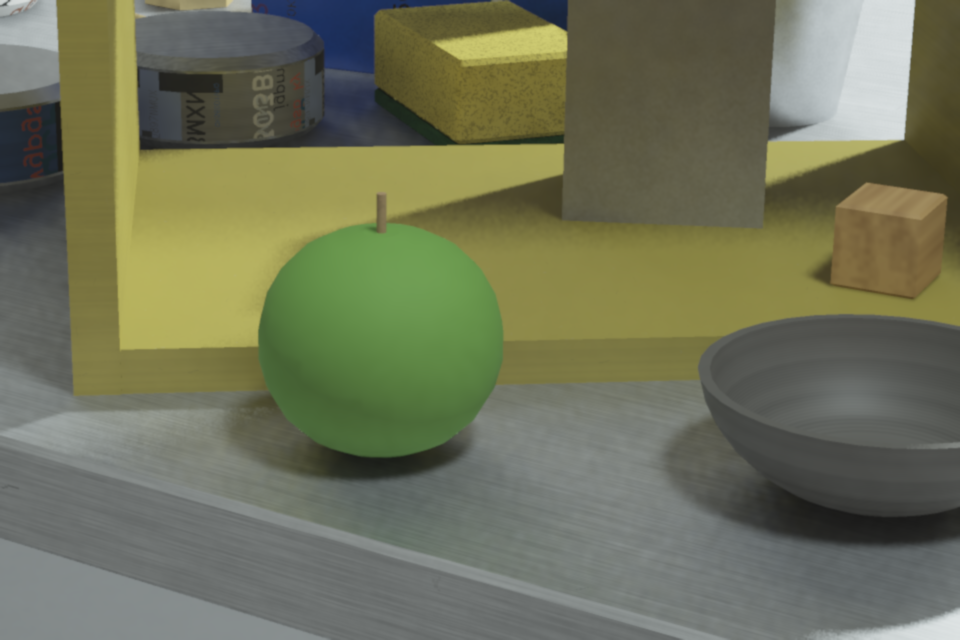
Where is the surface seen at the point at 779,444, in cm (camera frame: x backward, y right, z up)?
(-56.2, 7.0, -2.9)

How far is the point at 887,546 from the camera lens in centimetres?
56.7

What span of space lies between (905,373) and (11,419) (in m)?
0.236

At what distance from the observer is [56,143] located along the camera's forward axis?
0.826m

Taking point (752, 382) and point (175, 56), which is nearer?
point (752, 382)

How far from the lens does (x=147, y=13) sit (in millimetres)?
1087

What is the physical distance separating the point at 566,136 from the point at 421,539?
219 mm

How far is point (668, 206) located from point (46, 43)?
1.234 ft

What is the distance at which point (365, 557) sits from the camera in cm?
56.7

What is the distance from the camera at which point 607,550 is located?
563 millimetres

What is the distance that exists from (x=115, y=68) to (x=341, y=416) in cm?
13.1

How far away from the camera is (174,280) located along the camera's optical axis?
700 mm

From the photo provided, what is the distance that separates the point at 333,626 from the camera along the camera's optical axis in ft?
1.897

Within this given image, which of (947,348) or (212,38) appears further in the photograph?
(212,38)

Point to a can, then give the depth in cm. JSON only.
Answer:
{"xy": [227, 80], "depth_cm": 86.4}

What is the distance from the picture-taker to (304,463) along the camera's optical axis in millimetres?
608

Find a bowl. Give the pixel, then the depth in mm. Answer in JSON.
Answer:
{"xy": [844, 399], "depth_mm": 629}

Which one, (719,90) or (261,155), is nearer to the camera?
(719,90)

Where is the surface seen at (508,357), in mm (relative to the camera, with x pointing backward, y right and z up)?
(-659, 8, -10)
